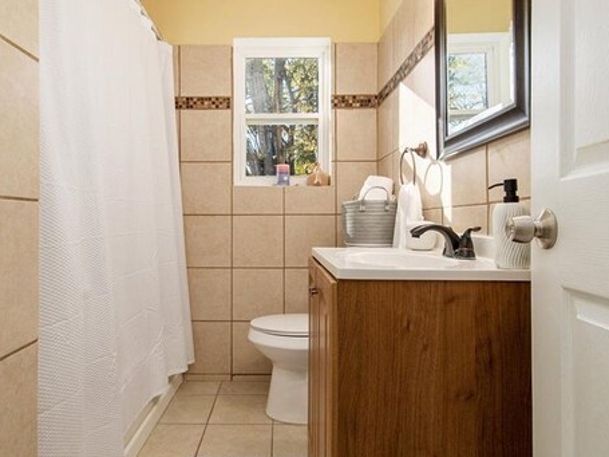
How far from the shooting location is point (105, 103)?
1311 millimetres

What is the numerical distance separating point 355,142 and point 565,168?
73.4 inches

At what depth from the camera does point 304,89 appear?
8.46 ft

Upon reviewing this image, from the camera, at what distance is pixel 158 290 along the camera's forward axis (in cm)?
182

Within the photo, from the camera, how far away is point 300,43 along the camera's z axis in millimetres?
2481

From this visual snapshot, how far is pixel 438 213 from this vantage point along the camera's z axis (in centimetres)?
163

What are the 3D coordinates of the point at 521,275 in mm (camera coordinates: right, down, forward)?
(409, 89, 859)

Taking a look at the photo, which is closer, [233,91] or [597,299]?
[597,299]

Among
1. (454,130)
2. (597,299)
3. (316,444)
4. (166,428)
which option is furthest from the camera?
(166,428)

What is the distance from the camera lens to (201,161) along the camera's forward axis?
2402 mm

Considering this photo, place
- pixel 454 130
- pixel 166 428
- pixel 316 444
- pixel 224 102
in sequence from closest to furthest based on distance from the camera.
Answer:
pixel 316 444 < pixel 454 130 < pixel 166 428 < pixel 224 102

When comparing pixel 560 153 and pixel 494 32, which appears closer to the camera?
pixel 560 153

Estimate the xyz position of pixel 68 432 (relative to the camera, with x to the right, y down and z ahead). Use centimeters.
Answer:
(-57, 49, 99)

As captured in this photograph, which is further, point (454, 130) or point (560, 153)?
point (454, 130)

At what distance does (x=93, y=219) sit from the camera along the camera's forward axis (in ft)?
3.85

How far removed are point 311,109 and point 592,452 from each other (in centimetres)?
226

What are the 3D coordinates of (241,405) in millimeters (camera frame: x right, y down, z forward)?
(-319, 879, 2118)

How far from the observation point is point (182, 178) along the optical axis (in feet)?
7.85

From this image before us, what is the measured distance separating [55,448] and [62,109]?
825 millimetres

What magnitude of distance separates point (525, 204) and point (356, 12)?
186 centimetres

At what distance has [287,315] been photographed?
7.14 feet

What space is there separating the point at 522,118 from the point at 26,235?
114cm

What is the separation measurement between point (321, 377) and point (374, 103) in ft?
5.97
